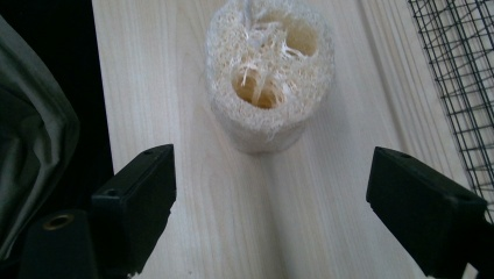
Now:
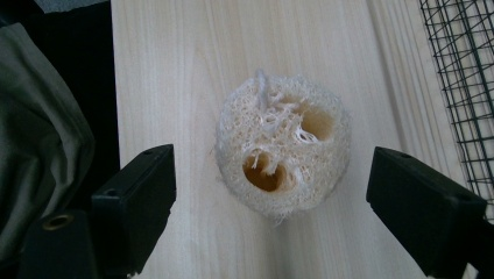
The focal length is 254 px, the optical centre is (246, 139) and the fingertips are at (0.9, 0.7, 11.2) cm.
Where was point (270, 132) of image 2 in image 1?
[256, 46]
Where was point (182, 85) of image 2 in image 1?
[166, 44]
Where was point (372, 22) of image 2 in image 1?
out of view
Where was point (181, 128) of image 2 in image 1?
[168, 85]
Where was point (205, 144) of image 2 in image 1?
[194, 100]
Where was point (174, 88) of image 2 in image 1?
[158, 47]
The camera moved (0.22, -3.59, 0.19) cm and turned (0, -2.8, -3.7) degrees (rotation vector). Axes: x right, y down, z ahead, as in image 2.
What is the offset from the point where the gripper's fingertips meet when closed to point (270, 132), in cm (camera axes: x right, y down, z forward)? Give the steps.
In image 1: (256, 46)
Lens distortion: small
With the camera's turn undone = (256, 46) rotated by (0, 2.8, 3.7) degrees = (274, 47)
Shift in y = 47 − 132 = -85 px
Pixels from centre = 47 − 139 = -92 px
Depth = (focal length × move down − pixels from centre × move ahead) ÷ shift = (254 × (-3.59) − (-92) × 0.19) ÷ (-85) = (-911.86 − (-17.48)) ÷ (-85) = -894.38 ÷ (-85) = 10.5 cm
Right of the camera = (x − centre x) × depth ÷ focal length = (270 − 246) × 10.5 ÷ 254 = 1.0 cm
Down from the camera = (y − centre y) × depth ÷ focal length = (132 − 139) × 10.5 ÷ 254 = -0.3 cm
Offset = (right, down, depth) − fingertips = (1.0, -0.3, 10.5) − (0.9, 0.7, 11.2) = (0.1, -1.0, -0.7) cm
Between the fingers? maybe
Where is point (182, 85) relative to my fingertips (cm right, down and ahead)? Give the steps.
In image 1: (166, 44)
Lens distortion: small
With the camera's turn undone = (166, 44) rotated by (0, 2.8, 3.7) degrees = (186, 41)
Shift in y = 41 − 85 = -44 px
Pixels from centre = 41 − 139 = -98 px
Depth = (focal length × move down − pixels from centre × move ahead) ÷ shift = (254 × (-3.59) − (-98) × 0.19) ÷ (-44) = (-911.86 − (-18.62)) ÷ (-44) = -893.24 ÷ (-44) = 20.3 cm
Right of the camera = (x − centre x) × depth ÷ focal length = (182 − 246) × 20.3 ÷ 254 = -5.1 cm
Down from the camera = (y − centre y) × depth ÷ focal length = (85 − 139) × 20.3 ÷ 254 = -4.3 cm
Offset = (right, down, depth) − fingertips = (-5.1, -4.3, 20.3) − (0.9, 0.7, 11.2) = (-6.0, -5.0, 9.1) cm
Between the fingers? no
